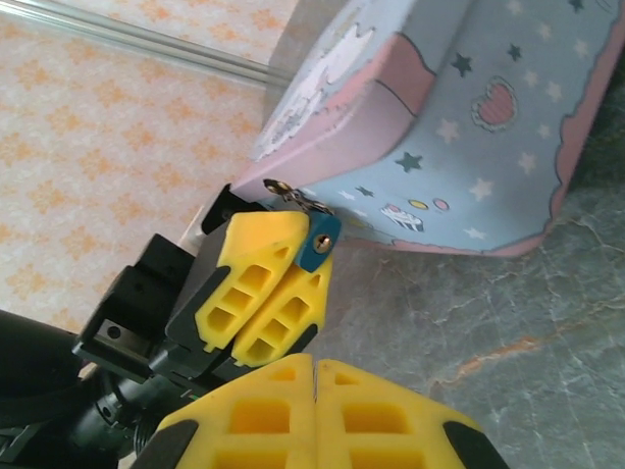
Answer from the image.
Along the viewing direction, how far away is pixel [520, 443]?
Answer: Approximately 166 mm
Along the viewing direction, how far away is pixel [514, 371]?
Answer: Approximately 174 mm
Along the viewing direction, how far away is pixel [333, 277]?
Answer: Approximately 365 mm
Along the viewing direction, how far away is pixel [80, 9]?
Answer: Approximately 715 mm
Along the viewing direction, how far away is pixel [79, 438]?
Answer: Approximately 227 mm
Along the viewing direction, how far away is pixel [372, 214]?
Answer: Approximately 152 mm
